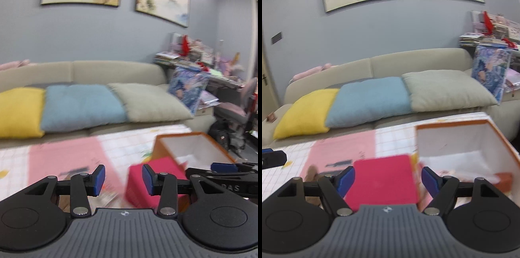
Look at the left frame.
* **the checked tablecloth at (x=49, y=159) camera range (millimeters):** 472
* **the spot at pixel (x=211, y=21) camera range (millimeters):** 1623
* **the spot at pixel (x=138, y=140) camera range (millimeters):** 645
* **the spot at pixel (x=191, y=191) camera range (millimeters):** 87
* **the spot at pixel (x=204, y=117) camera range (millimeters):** 1055
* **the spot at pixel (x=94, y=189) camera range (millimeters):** 94
